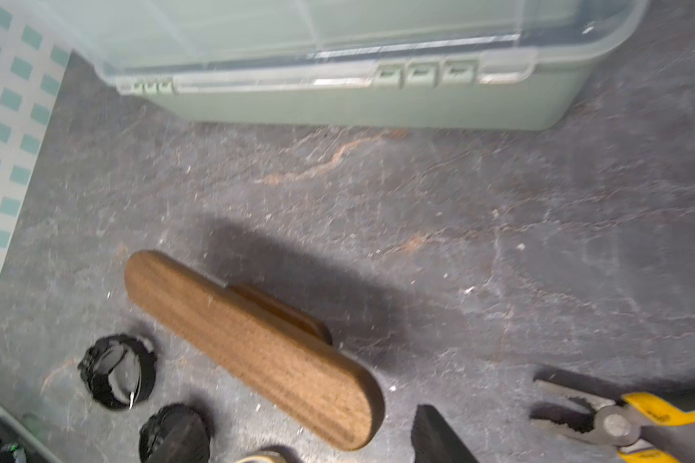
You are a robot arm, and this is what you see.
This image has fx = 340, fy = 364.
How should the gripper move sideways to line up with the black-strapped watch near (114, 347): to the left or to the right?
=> Left
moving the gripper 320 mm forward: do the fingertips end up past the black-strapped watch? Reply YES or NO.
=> YES
